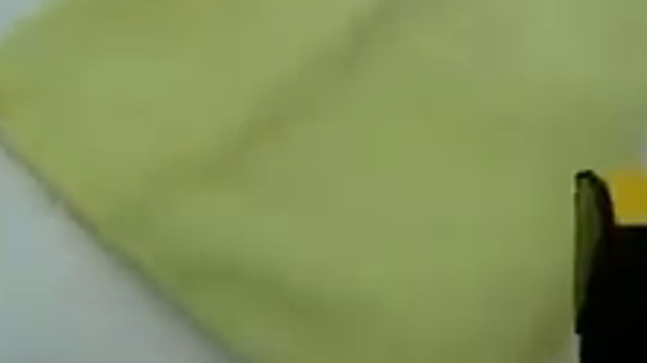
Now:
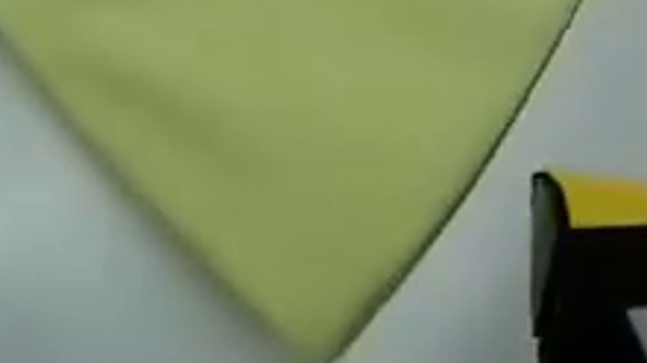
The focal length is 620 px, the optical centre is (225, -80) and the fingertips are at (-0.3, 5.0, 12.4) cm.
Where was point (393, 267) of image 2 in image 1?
out of view
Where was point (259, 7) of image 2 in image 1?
[362, 160]
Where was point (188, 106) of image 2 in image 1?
[304, 288]
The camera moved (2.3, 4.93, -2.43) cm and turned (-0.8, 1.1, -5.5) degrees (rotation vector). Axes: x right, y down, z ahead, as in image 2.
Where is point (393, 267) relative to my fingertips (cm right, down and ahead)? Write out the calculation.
Same point in image 1: out of view, so can't triangulate
Depth ~ 14.9 cm
Right of the camera ~ 4.7 cm
Down from the camera ~ 9.7 cm
From the fingertips = (right, down, depth) - fingertips = (4.7, 9.7, 14.9) - (-0.3, 5.0, 12.4) = (5.0, 4.7, 2.5) cm
Between the fingers? no
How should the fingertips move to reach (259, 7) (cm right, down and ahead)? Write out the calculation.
Same point in image 1: (362, 160)
Lens distortion: too large to triangulate
Depth ~ 21.5 cm
Right of the camera = (x - centre x) * depth / focal length = (259 - 225) * 21.5 / 620 = 1.2 cm
Down from the camera = (y - centre y) * depth / focal length = (7 - (-80)) * 21.5 / 620 = 3.0 cm
From the fingertips = (right, down, depth) - fingertips = (1.2, 3.0, 21.5) - (-0.3, 5.0, 12.4) = (1.5, -2.0, 9.1) cm
Between the fingers? no
